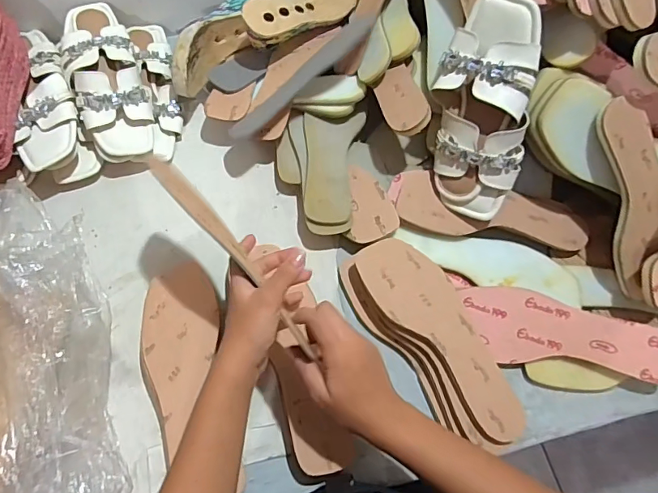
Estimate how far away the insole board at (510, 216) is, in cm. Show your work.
Edges: (397, 193), (588, 241)
True span ≈ 24.9 cm
Span in pixels = √((588 − 397)² + (241 − 193)²) = 197 px
Focal length ≈ 450 px
Depth = focal length × true span / span in pixels = 450 × 24.9 / 197 = 56.9 cm
